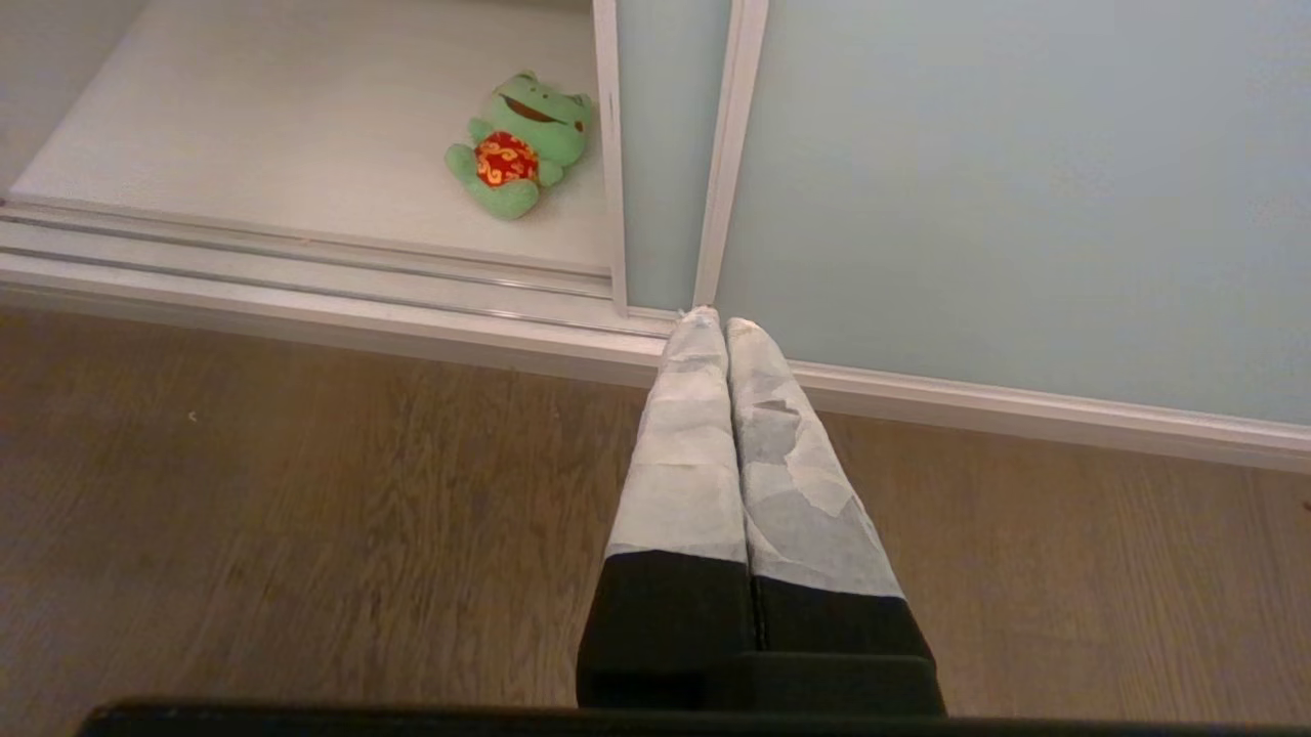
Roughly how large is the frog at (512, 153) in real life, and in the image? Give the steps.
True span ≈ 15.9 cm
Edge pixels: (476, 200), (561, 92)
Apparent span = √((561 - 476)² + (200 - 92)²) = 137 px
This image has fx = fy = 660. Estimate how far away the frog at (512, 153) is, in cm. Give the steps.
Distance from the camera = focal length · true span / apparent span = 660 · 15.9 / 137 = 76.6 cm
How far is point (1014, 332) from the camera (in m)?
0.60
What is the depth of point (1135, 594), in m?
0.69
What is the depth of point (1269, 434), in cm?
70.6
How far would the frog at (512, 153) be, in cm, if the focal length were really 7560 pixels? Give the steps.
Distance from the camera = focal length · true span / apparent span = 7560 · 15.9 / 137 = 877.4 cm
